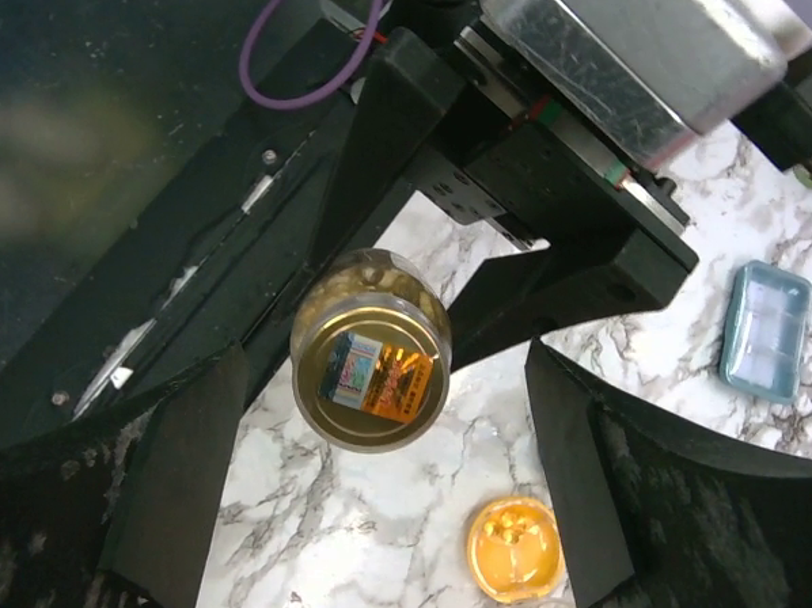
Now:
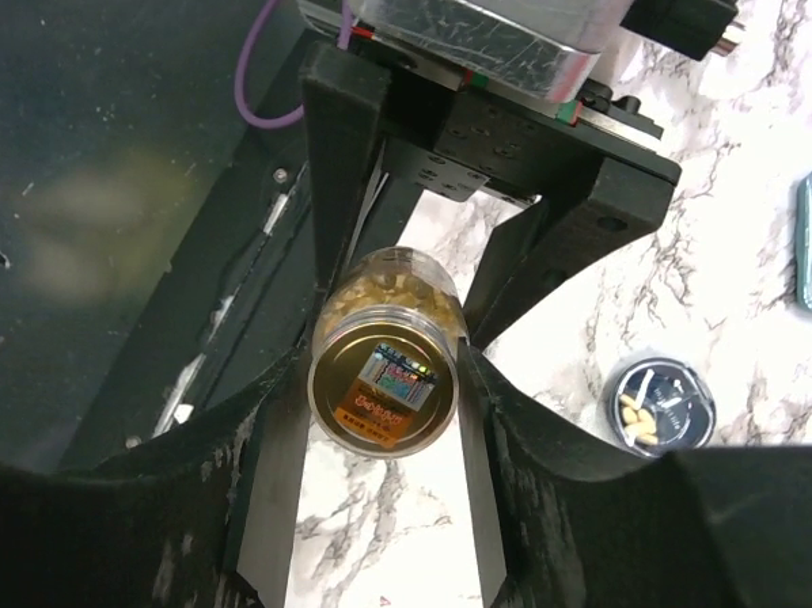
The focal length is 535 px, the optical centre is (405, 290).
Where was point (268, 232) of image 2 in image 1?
[245, 210]
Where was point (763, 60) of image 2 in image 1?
[727, 154]
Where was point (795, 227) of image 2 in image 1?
[728, 307]
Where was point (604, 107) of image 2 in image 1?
[646, 182]
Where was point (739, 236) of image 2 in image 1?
[680, 306]
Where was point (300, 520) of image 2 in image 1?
[224, 505]
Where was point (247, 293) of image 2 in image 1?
[213, 267]
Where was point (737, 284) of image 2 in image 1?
[672, 348]
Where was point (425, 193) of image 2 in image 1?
[408, 205]
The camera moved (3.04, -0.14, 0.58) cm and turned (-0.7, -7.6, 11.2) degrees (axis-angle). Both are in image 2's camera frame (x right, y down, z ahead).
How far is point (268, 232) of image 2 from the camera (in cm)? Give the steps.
Same point in image 1: (245, 210)
Lens distortion: small
Without the rotation = (245, 210) rotated by (0.7, 7.6, -11.2) degrees = (307, 231)
Shift in x = 307 - 268 = 39 px
Pixels from centre = 307 - 405 = -98 px
Depth = (focal length * move right - pixels from centre * move ahead) / shift = (535 * 3.04 - (-98) * 0.58) / 39 = (1626.4 - (-56.84)) / 39 = 1683.24 / 39 = 43.2 cm
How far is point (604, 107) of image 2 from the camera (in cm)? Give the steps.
Same point in image 1: (646, 182)
Lens distortion: small
Without the rotation = (646, 182) rotated by (0.7, 7.6, -11.2) degrees = (709, 112)
Shift in x = 709 - 604 = 105 px
Pixels from centre = 709 - 405 = 304 px
Depth = (focal length * move right - pixels from centre * move ahead) / shift = (535 * 3.04 - 304 * 0.58) / 105 = (1626.4 - 176.32) / 105 = 1450.08 / 105 = 13.8 cm
